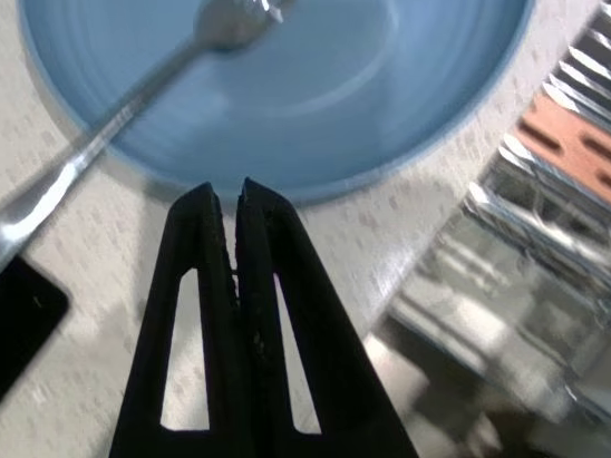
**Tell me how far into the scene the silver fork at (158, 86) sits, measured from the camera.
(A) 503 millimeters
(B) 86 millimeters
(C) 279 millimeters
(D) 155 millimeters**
C

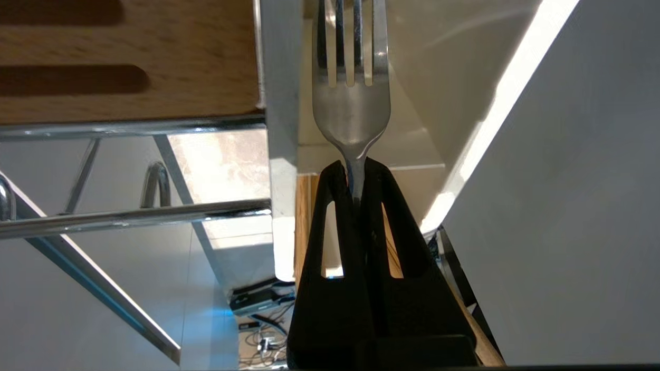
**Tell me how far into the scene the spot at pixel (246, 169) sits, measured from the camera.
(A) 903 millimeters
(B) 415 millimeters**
A

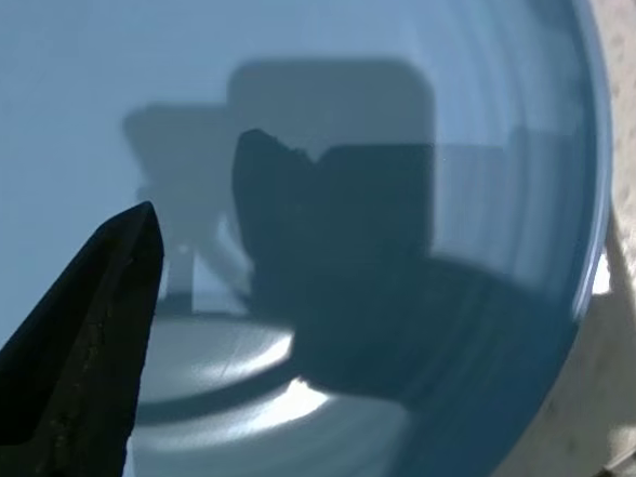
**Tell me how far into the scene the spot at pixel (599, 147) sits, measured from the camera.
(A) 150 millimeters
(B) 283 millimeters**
A

